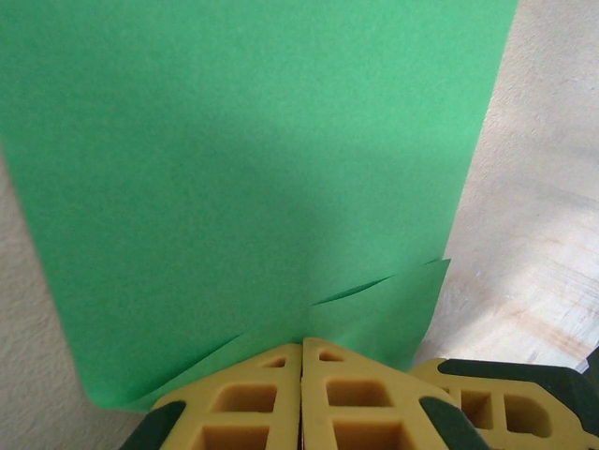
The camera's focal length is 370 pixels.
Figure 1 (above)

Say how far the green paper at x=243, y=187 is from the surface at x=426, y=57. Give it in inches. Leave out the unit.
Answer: 1.9
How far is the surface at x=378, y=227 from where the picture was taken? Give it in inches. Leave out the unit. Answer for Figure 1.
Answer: 3.6
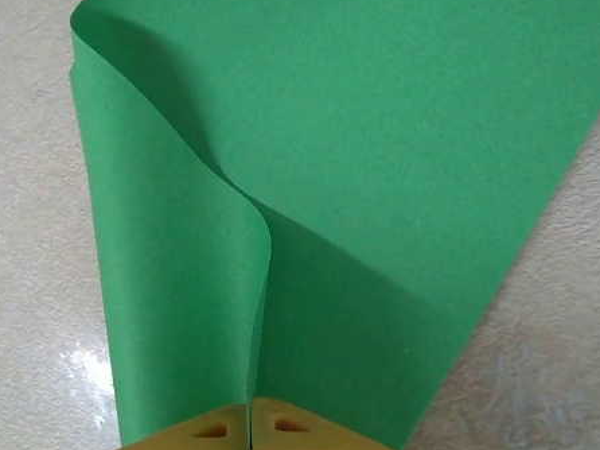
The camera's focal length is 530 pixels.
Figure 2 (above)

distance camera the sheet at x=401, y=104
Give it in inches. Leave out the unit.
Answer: 3.6
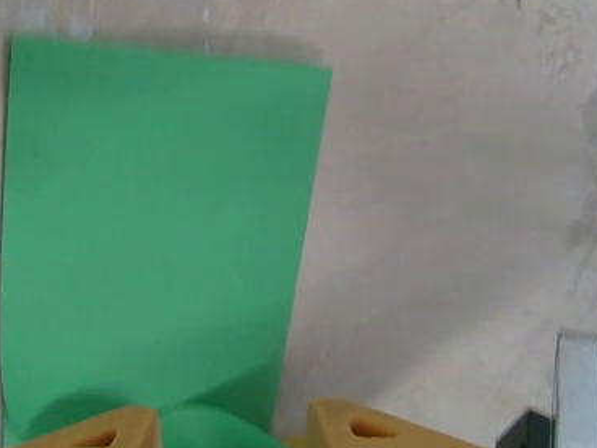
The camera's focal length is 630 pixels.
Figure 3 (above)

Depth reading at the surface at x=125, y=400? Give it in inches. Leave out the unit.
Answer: 6.5
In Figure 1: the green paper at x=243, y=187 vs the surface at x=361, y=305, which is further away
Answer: surface at x=361, y=305
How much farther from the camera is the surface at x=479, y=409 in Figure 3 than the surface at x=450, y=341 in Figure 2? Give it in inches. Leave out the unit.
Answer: 11.7
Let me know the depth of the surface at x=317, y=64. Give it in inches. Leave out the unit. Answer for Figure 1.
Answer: 2.5
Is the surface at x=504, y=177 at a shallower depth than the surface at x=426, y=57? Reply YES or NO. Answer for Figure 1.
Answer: NO
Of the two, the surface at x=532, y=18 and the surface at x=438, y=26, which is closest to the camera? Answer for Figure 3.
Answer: surface at x=438, y=26
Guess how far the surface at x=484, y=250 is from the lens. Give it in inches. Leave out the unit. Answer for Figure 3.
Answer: 13.0
